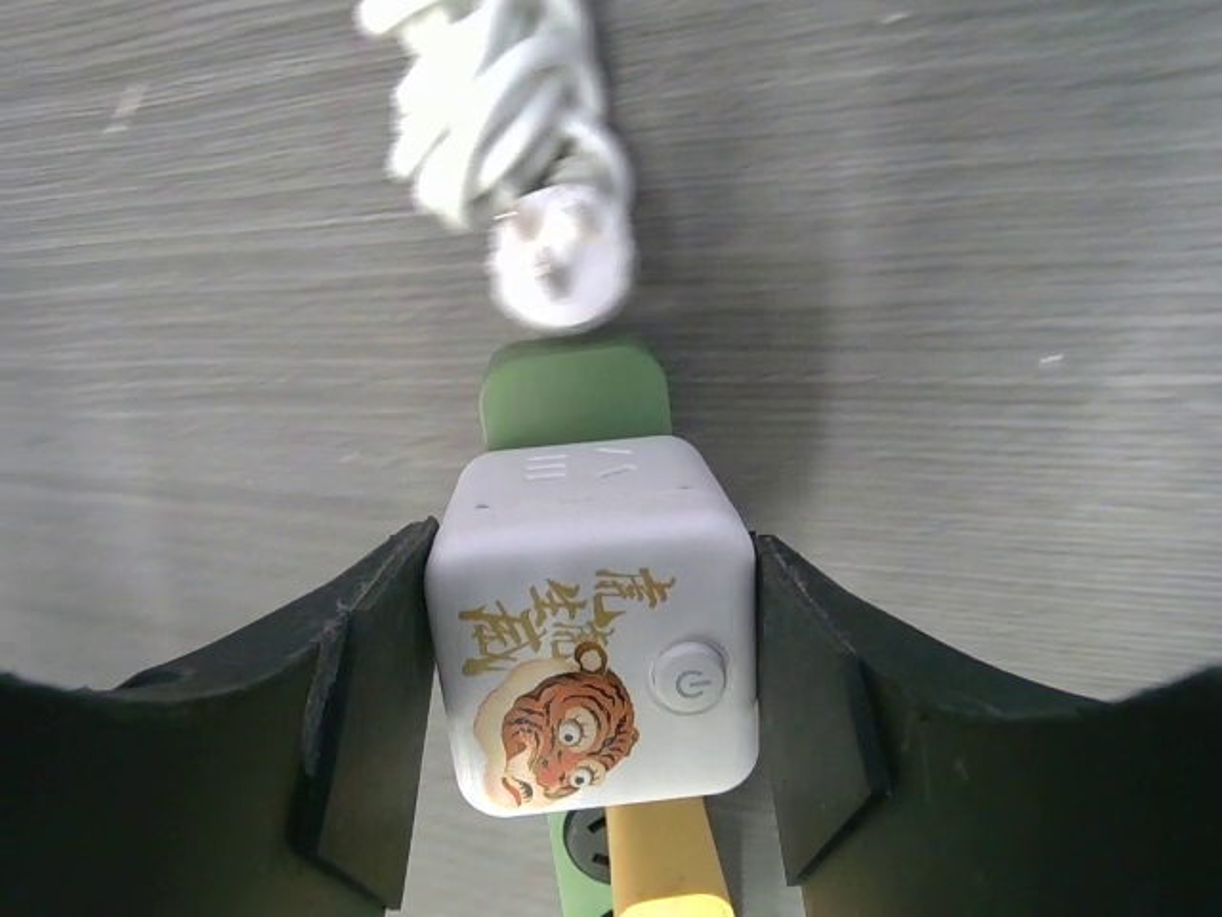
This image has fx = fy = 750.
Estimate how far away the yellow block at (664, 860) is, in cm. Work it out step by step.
Physical size ≈ 2.5 cm
Edges: (612, 865), (716, 857)
Size in the image = √((716 - 612)² + (865 - 857)²) = 104 px
Depth = focal length × physical size / size in the image = 750 × 2.5 / 104 = 18.0 cm
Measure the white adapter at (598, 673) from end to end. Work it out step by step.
Physical size ≈ 7.1 cm
Edges: (578, 446), (611, 805)
Size in the image = √((611 - 578)² + (805 - 446)²) = 361 px
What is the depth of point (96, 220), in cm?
28.0
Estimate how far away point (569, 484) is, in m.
0.143
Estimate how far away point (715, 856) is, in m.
0.176
